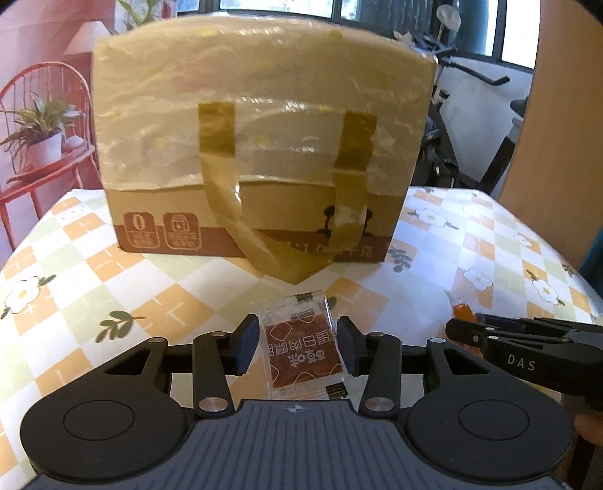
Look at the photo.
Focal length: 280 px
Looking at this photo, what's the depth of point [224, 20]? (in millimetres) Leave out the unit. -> 143
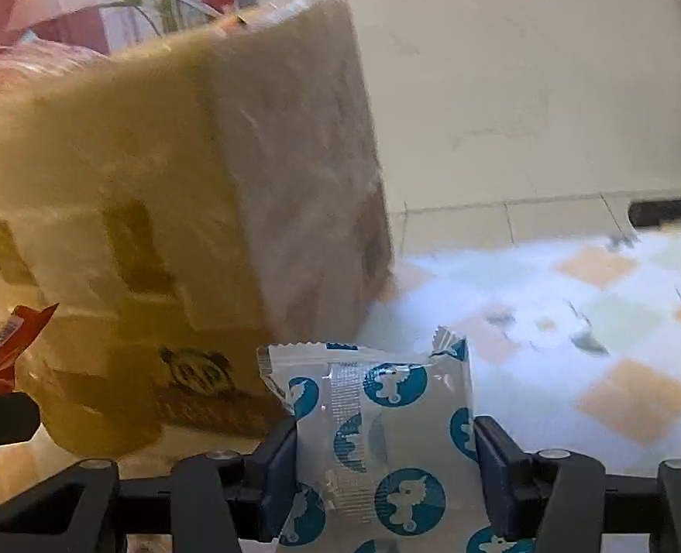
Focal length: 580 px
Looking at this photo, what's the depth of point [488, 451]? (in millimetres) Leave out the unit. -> 110
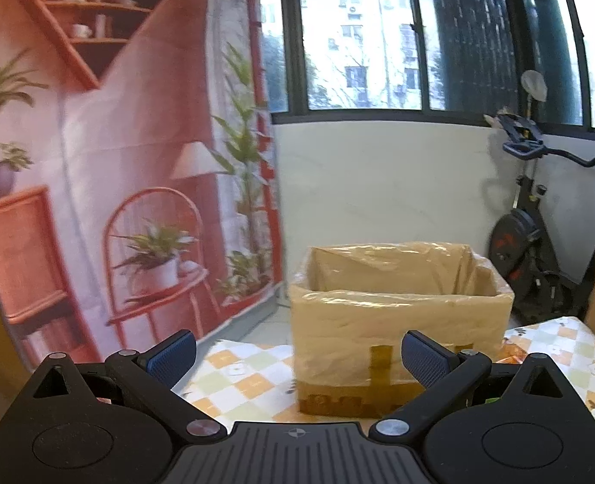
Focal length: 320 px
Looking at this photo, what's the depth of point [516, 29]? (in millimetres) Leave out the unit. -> 1369
